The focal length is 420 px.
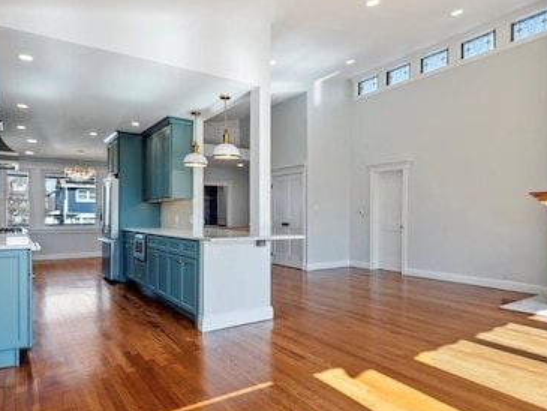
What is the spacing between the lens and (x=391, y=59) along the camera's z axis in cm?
739

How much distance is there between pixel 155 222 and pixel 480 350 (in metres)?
5.74

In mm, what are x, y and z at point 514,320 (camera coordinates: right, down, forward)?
(2546, 1209, 4089)

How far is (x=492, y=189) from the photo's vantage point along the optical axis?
593 centimetres

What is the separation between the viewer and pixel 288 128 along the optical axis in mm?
8804

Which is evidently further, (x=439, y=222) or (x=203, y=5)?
(x=439, y=222)

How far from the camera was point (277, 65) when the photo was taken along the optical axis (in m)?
7.02

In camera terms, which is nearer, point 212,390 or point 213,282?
point 212,390

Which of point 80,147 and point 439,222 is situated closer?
point 439,222

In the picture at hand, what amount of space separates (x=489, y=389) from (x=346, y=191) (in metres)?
6.30

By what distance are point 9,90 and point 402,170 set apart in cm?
584

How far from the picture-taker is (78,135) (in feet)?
26.1

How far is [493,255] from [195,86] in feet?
15.6

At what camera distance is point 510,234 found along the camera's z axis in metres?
5.66

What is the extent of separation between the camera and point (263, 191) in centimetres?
452

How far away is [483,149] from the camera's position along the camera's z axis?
239 inches

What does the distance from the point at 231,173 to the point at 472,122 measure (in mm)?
8400

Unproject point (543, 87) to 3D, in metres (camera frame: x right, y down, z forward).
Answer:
(3.68, -1.60, 5.34)

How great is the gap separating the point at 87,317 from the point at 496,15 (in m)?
6.53

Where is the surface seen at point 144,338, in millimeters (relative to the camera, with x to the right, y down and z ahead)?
(-1160, 1227, 3965)

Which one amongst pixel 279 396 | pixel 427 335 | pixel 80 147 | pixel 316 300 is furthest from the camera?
pixel 80 147

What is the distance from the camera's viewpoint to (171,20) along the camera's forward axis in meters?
4.06

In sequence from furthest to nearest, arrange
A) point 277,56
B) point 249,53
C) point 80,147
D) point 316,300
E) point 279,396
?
1. point 80,147
2. point 277,56
3. point 316,300
4. point 249,53
5. point 279,396
